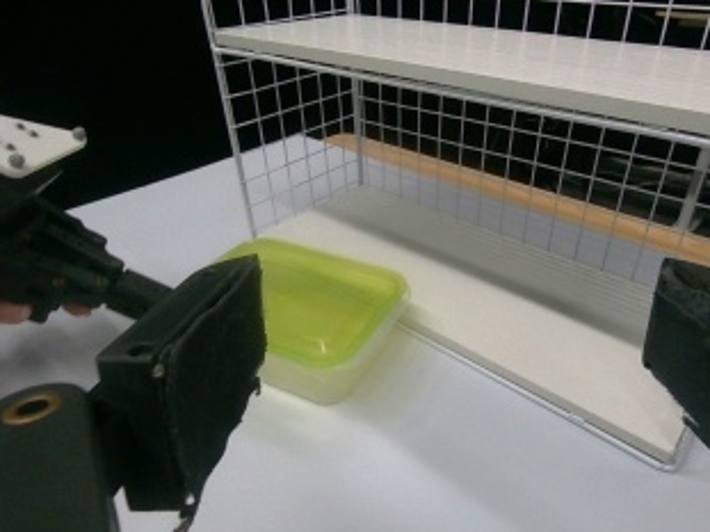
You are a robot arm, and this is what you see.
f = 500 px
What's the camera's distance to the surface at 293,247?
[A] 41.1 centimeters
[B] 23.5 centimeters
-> A
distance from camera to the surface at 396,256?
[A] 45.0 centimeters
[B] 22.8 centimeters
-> A
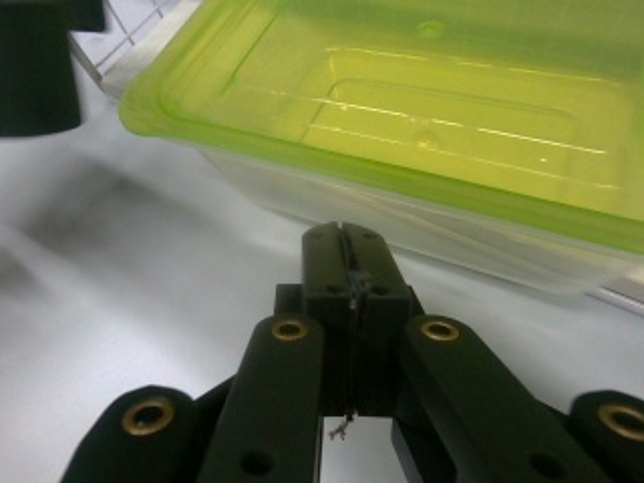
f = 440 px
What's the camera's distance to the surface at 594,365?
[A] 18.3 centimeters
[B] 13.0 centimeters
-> B
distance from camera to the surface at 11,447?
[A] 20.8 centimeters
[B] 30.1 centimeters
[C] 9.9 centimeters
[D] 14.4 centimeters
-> D
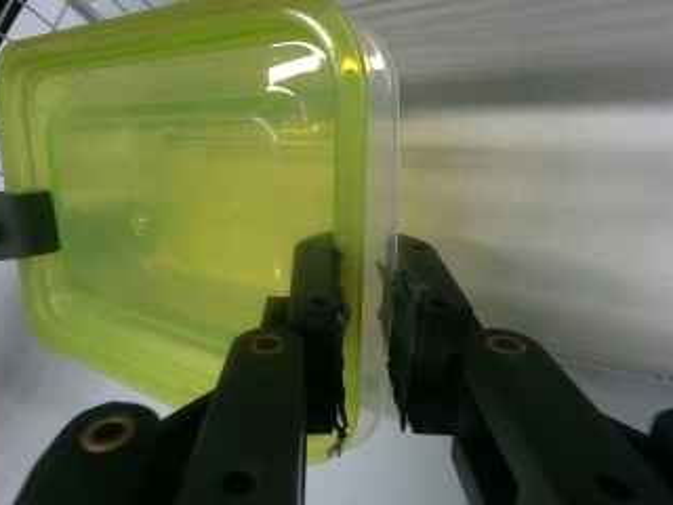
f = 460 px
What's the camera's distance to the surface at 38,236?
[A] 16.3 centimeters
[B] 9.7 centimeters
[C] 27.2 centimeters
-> A
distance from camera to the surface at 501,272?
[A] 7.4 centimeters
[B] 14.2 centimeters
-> B
